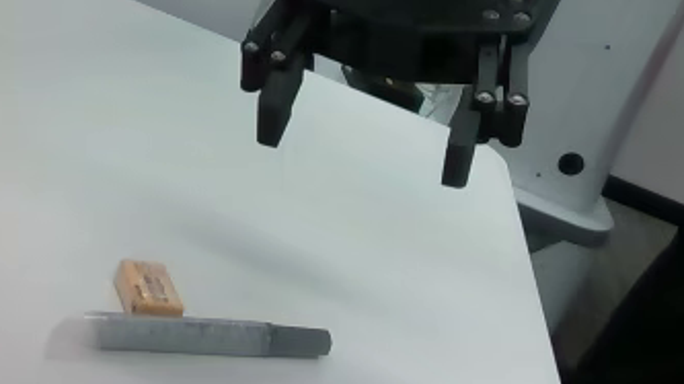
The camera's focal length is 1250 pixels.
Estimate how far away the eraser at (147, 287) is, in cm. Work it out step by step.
Actual size ~ 2.6 cm
Edge pixels: (115, 286), (175, 289)
Size in the image = sqrt((175 - 115)**2 + (289 - 286)**2) = 60 px
Distance = focal length * actual size / size in the image = 1250 * 2.6 / 60 = 54.2 cm
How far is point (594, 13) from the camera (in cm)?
203.1
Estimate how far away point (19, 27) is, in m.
0.764
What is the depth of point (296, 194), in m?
0.697
